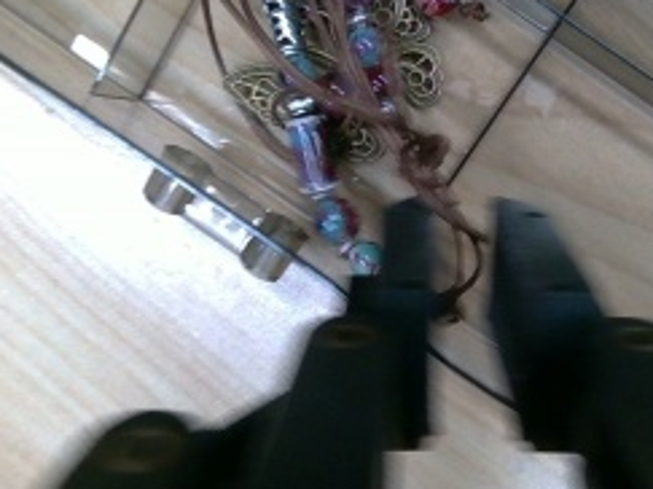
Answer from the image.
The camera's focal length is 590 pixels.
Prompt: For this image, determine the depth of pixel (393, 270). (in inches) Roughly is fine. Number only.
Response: 3

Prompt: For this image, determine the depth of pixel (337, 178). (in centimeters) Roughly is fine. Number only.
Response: 11

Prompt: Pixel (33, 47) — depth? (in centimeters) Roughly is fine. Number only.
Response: 15

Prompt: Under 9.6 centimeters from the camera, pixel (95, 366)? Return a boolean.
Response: false

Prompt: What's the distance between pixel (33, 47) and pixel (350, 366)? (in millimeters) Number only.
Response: 125

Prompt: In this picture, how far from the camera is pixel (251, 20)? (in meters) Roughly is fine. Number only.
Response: 0.13

